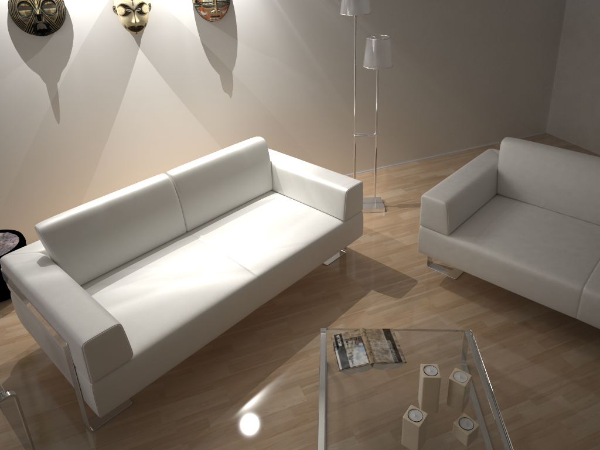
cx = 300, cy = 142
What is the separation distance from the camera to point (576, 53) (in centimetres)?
472

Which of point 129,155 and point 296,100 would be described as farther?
point 296,100

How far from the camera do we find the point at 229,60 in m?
3.73

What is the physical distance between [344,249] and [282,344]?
35.7 inches

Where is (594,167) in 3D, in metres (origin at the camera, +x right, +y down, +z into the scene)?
(1.65, 0.14, 2.87)

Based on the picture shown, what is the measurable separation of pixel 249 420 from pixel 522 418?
1185 millimetres

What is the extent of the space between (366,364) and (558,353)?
1.09 meters

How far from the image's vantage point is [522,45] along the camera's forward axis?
4699mm

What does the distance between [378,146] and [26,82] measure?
2.75 m

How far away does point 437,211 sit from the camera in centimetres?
286

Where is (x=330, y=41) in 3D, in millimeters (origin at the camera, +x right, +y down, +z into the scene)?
(234, -782, 3972)

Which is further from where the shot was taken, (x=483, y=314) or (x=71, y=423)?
(x=483, y=314)

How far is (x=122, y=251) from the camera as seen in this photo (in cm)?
268

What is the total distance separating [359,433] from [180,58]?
2595mm

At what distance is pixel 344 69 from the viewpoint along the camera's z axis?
4.10 m

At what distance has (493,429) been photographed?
191 cm

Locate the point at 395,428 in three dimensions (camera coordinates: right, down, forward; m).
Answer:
(0.36, 1.07, 1.92)

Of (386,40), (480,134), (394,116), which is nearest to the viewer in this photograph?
(386,40)

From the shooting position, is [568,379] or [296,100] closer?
[568,379]

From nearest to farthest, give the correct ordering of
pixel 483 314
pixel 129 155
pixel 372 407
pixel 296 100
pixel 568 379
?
pixel 372 407 < pixel 568 379 < pixel 483 314 < pixel 129 155 < pixel 296 100

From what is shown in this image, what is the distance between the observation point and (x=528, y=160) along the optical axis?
3097 mm

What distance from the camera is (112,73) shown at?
3.45 meters

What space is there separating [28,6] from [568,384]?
140 inches
